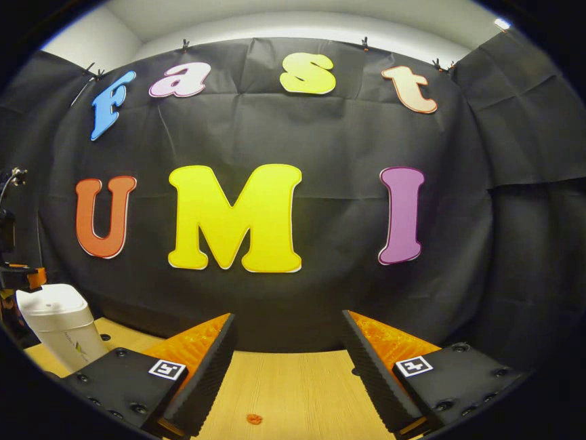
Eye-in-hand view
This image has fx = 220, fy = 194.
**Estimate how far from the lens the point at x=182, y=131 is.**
Roughly 51.2 centimetres.

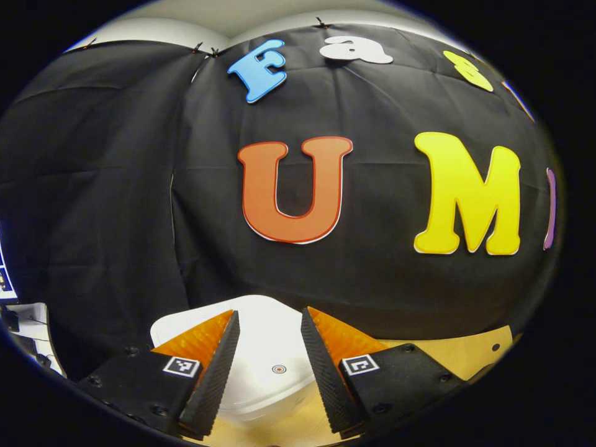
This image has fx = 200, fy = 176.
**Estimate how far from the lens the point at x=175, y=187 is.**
Roughly 55.4 centimetres.

